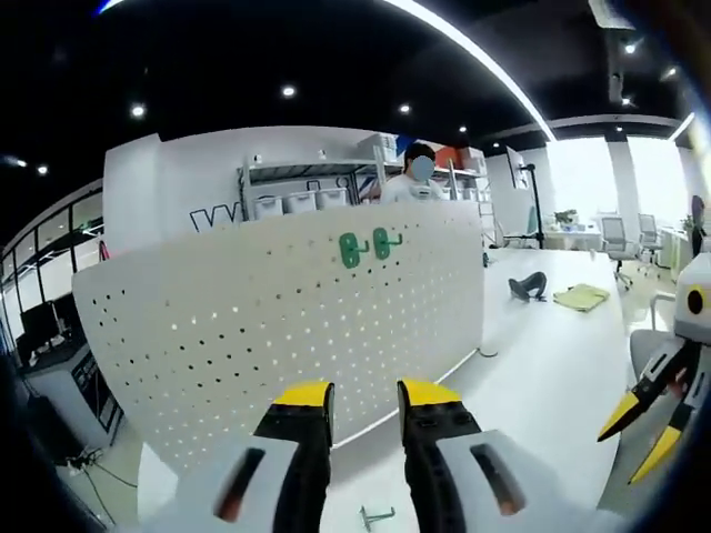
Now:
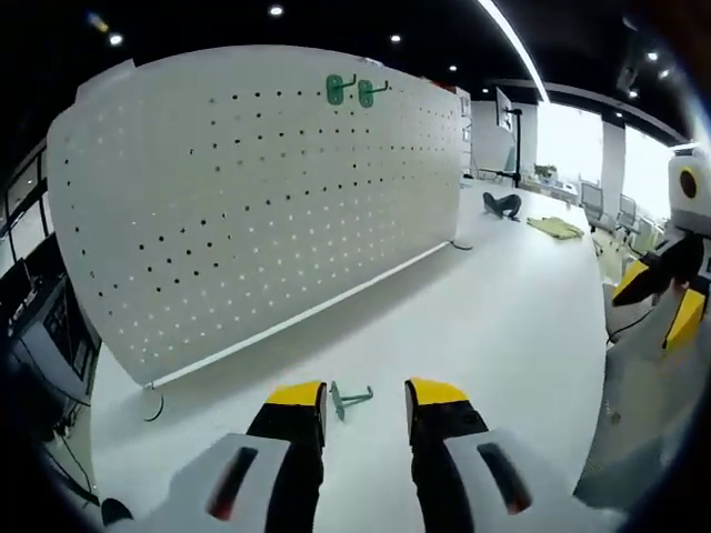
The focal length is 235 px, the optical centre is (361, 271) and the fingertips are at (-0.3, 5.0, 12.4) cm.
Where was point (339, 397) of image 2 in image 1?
[366, 516]
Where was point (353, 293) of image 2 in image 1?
[381, 422]
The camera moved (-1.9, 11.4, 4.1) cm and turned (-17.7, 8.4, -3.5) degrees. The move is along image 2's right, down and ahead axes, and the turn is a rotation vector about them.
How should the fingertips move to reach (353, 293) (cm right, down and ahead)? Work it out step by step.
In image 1: (381, 422)
Lens distortion: too large to triangulate
Estimated depth ≈ 39.3 cm
Right of the camera = (x - centre x) × depth / focal length = (353 - 361) × 39.3 / 235 = -1.3 cm
Down from the camera = (y - centre y) × depth / focal length = (293 - 271) × 39.3 / 235 = 3.7 cm
Offset = (right, down, depth) - fingertips = (-1.3, 3.7, 39.3) - (-0.3, 5.0, 12.4) = (-1.0, -1.3, 26.9) cm
Is that point where the fingertips would close? no
